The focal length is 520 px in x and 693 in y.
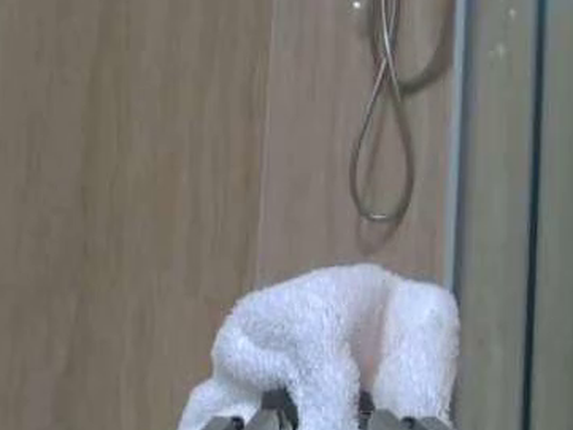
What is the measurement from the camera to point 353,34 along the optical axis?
1.150 meters

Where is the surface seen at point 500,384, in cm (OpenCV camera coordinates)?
(35.2, 20.9, 83.0)

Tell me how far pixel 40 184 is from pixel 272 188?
0.524 meters

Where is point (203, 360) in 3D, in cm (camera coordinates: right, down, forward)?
(-19.1, 25.5, 119.0)

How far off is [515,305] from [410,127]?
1.081 feet

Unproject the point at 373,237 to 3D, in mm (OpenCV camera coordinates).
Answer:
(179, 34, 1045)

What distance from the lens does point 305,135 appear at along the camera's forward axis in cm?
121.4

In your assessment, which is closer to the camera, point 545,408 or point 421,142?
point 545,408

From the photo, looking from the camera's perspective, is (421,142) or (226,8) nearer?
(421,142)

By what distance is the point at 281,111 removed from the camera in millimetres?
1281

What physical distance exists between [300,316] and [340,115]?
3.214 ft

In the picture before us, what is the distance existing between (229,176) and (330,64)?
1.033 ft

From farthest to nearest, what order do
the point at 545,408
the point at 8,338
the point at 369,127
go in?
the point at 369,127
the point at 8,338
the point at 545,408

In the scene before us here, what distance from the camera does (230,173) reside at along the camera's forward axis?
49.68 inches

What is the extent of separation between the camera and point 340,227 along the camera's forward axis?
1107mm

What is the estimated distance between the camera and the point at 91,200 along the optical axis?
103.8 cm

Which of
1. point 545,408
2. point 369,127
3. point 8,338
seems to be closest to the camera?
point 545,408

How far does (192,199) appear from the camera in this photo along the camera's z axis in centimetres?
119.0

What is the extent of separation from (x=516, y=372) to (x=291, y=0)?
0.850m

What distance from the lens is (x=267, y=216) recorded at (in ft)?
4.162

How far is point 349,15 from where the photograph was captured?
1.164 meters

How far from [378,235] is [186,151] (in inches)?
18.14

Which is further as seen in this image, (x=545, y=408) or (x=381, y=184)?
(x=381, y=184)
